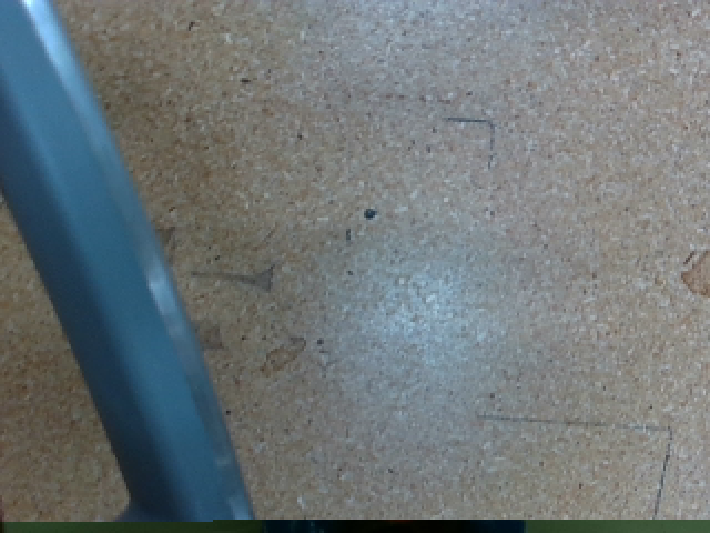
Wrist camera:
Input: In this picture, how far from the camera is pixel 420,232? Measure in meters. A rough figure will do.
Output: Roughly 0.24 m from the viewpoint.
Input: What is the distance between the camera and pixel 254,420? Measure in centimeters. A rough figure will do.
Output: Roughly 25 cm from the viewpoint.
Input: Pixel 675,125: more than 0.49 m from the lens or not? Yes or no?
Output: No.
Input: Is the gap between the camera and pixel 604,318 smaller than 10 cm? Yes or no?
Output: No.
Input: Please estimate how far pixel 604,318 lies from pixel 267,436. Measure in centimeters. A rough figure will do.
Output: My estimate is 13 cm.
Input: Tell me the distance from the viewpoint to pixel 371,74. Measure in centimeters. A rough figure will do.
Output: About 22 cm.
